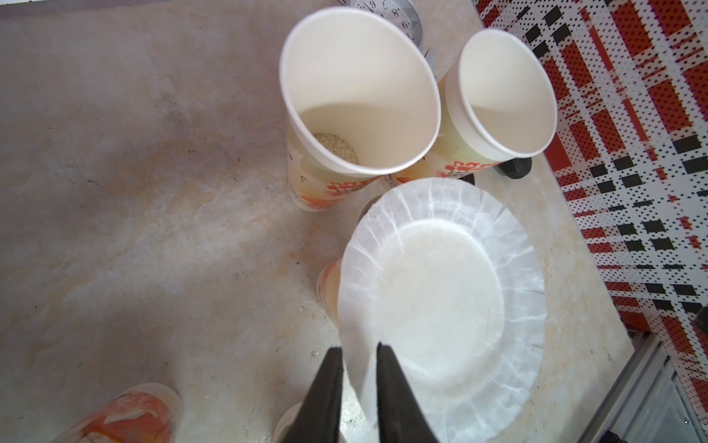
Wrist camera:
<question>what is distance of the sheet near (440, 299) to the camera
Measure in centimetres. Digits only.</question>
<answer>13</answer>
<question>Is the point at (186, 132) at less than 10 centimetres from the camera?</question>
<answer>No.</answer>
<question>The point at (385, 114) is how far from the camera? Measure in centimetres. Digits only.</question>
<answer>18</answer>
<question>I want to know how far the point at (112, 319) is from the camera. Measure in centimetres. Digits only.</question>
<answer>21</answer>
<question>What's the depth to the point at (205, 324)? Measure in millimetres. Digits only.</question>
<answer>231</answer>
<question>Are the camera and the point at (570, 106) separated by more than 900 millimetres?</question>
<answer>No.</answer>
